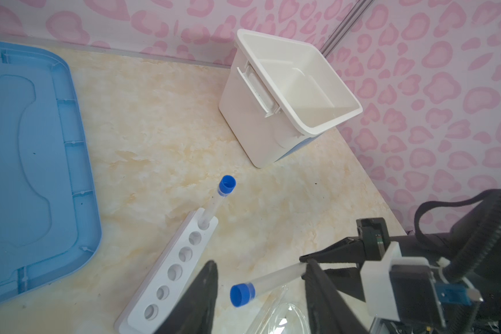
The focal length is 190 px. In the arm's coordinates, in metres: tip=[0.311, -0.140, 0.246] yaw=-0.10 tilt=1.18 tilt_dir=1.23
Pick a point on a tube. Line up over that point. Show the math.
Tube: pixel (228, 183)
Where the gripper would land: (166, 302)
Error right in the picture ≈ 0.006 m
Error up in the picture ≈ 0.087 m
Picture right, in the arm's axes = (cos(yaw), sin(yaw)) = (cos(-0.10), sin(-0.10)) = (0.995, -0.100)
Picture up, in the arm's axes = (-sin(yaw), cos(yaw)) = (0.100, 0.995)
Move = error right * picture right + error up * picture up = 0.006 * (0.995, -0.100) + 0.087 * (0.100, 0.995) = (0.015, 0.086) m
Target = tip + move = (0.311, -0.140) + (0.015, 0.086) = (0.326, -0.054) m
Distance to move = sqrt(0.015^2 + 0.086^2) = 0.087 m
Lined up before moving (within 0.02 m)? 0.087 >= 0.02, so no
